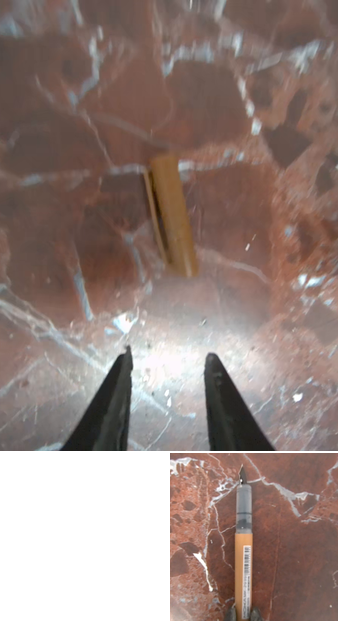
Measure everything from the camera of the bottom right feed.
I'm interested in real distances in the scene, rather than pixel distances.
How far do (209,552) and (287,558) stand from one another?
5.7cm

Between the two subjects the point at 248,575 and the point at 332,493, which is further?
the point at 332,493

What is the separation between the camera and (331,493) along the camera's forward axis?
0.115 m

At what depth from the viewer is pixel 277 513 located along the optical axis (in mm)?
107

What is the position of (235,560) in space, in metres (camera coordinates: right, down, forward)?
(-0.013, 0.014, 0.093)

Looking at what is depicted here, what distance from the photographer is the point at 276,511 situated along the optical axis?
0.107 meters

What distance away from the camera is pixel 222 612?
9.8 cm

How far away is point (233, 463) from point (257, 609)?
9.4 centimetres

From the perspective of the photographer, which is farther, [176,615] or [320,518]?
[320,518]

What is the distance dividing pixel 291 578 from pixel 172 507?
97mm

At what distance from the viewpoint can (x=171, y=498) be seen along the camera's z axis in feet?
0.308

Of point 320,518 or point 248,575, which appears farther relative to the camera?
point 320,518

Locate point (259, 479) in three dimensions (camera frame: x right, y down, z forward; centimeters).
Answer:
(0.4, -4.0, 10.5)

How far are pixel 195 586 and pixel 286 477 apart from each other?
0.324 ft

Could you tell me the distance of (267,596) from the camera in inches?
4.10

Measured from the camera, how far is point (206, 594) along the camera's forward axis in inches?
3.80

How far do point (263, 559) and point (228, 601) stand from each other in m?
0.036

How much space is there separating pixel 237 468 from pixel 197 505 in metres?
0.039

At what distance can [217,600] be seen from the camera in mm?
98

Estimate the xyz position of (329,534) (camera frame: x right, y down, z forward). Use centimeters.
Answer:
(5.7, -0.2, 11.4)

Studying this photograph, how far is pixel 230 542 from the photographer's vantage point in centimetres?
10.0
